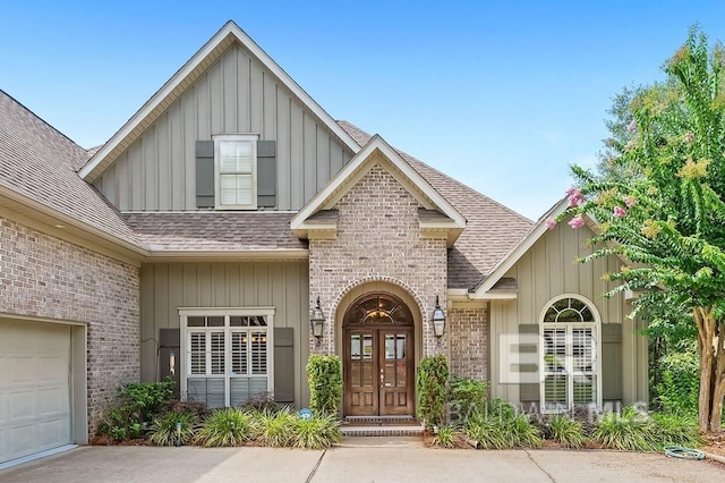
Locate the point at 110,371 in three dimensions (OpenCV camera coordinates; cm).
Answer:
(-464, 239, 1118)

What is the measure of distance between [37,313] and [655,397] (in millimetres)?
12450

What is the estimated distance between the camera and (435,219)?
1128cm

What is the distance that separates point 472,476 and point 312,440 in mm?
3007

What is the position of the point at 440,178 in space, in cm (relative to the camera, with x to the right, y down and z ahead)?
(201, -163, 1576)

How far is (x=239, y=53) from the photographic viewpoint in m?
13.1

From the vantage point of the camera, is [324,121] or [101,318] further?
[324,121]

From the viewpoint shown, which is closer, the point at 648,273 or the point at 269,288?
the point at 648,273

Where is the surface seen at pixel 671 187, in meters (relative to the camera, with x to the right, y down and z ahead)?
(5.22, -0.91, 10.27)

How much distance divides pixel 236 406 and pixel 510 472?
19.0ft

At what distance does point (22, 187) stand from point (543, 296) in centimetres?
933

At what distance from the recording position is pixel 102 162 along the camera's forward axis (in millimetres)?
12727

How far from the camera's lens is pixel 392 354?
493 inches

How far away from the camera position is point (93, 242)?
10516mm

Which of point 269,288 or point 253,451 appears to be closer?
point 253,451

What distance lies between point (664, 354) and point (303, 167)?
940cm

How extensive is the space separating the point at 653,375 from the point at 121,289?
38.9 ft

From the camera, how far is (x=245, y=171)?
12.9 metres

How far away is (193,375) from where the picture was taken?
40.2 feet

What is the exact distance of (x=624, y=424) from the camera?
10.6 metres

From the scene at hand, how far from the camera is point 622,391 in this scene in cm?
1206
